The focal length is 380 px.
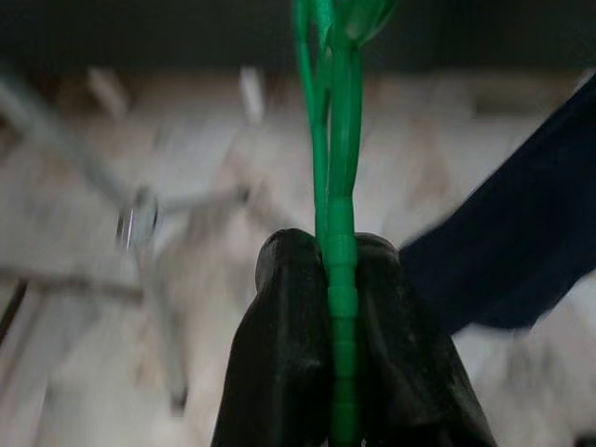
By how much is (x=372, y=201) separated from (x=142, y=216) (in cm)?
49.5

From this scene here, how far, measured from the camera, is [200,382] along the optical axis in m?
0.715

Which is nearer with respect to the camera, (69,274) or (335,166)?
(335,166)

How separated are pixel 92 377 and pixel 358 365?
0.883 metres

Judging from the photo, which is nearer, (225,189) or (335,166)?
(335,166)

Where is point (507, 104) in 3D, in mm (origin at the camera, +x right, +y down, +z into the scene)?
(501, -284, 901)

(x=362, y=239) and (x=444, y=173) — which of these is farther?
(x=444, y=173)

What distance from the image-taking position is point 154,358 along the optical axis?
75.8 centimetres

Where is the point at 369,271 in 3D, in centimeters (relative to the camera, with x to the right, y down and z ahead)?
(1.3, 0.9, 7.0)

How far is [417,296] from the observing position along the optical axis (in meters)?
0.066

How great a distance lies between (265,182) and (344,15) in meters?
0.823

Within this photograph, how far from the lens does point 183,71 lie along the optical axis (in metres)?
0.803

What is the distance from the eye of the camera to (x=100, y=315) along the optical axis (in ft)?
2.661

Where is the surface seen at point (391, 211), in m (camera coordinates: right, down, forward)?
(0.200, -0.022, 0.821)

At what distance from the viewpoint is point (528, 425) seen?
61.0 cm

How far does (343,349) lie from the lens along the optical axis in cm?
6.4

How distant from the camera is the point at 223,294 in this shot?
78.7 cm

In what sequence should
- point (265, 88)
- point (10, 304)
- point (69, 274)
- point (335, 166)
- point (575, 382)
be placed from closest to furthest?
point (335, 166) → point (575, 382) → point (10, 304) → point (69, 274) → point (265, 88)

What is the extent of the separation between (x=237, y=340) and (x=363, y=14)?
2.36 inches

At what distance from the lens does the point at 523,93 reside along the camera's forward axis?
910 mm

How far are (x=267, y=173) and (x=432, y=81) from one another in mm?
495

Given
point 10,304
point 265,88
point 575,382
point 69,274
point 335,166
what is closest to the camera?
point 335,166

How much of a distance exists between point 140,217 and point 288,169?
430 mm
